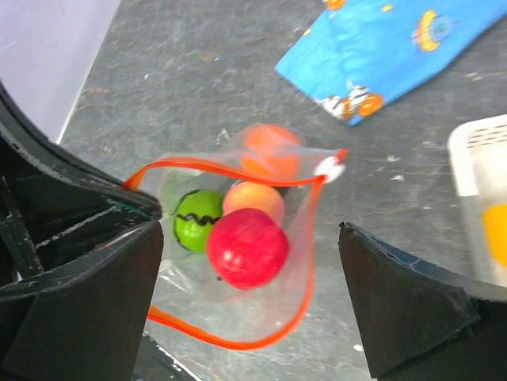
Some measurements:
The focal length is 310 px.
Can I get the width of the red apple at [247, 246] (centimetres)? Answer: Maybe 7.2 centimetres.
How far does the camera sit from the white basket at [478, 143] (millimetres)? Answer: Its depth is about 310 millimetres.
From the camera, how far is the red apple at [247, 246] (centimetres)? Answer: Somewhere near 27.5 centimetres.
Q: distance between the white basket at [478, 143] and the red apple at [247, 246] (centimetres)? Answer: About 25.5 centimetres, straight-line.
